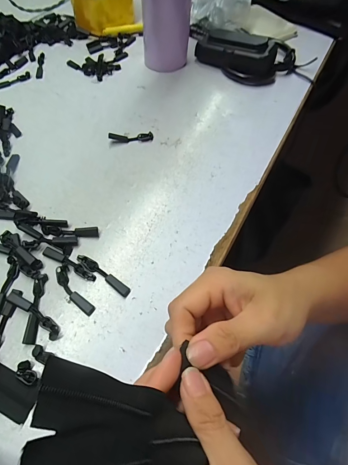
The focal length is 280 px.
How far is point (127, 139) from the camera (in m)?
0.335
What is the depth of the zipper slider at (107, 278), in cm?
25.7
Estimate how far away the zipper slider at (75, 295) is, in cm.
25.1
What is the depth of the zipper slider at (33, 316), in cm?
24.5
